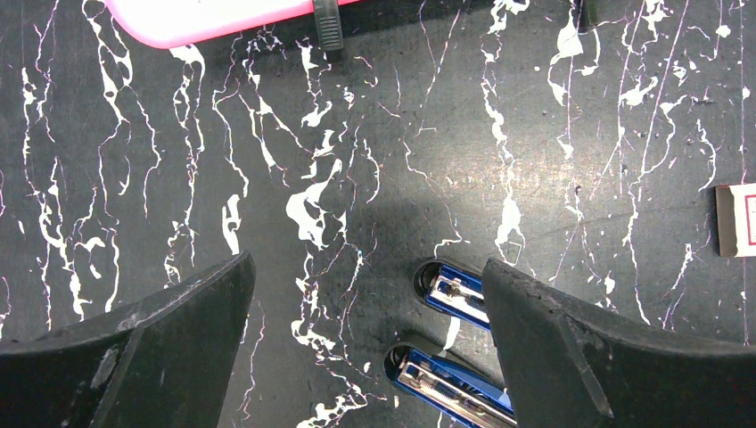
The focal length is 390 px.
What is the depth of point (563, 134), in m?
0.23
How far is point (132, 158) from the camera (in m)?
0.27
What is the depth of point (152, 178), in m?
0.27
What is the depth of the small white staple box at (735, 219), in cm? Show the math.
Physical span ≈ 3.8 cm
Opposite edges: (735, 185), (735, 256)
Apparent span = 256 - 185 = 71 px
Depth = focal length · physical span / apparent span = 390 · 3.8 / 71 = 20.9 cm
